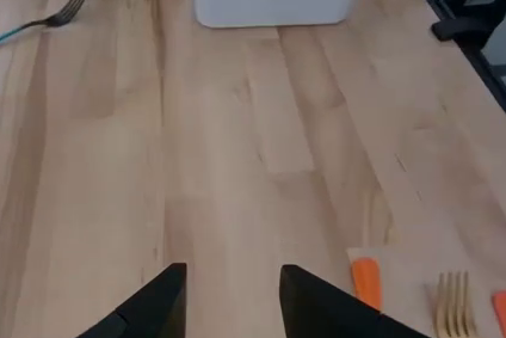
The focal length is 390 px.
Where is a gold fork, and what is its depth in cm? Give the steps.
Position in the image: (452, 307)
Edges: (433, 319), (472, 312)
Size in pixels = sqrt((472 - 433)**2 + (319 - 312)**2) = 40 px
Real size ~ 2.9 cm
Depth = focal length * real size / size in pixels = 390 * 2.9 / 40 = 28.3 cm
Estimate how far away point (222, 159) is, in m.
0.351
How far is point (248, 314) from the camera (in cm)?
27.7
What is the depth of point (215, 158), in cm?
35.2
